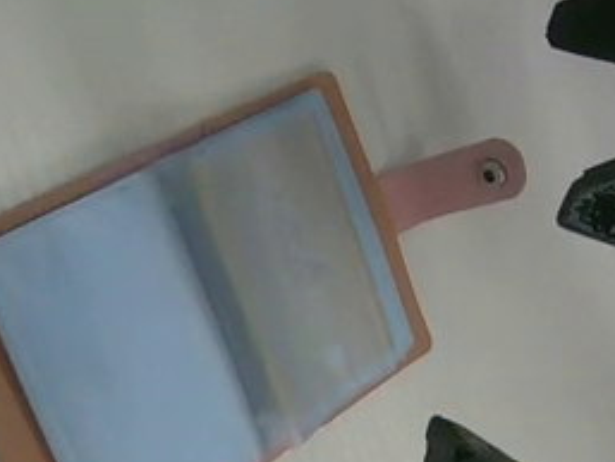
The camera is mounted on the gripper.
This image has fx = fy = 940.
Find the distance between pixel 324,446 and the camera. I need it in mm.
308 mm

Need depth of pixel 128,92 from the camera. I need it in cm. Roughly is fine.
27 cm

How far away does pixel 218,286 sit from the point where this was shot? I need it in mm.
277 mm

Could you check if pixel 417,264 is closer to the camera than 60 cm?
yes

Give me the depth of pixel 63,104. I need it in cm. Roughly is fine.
26 cm

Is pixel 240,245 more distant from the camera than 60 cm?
no

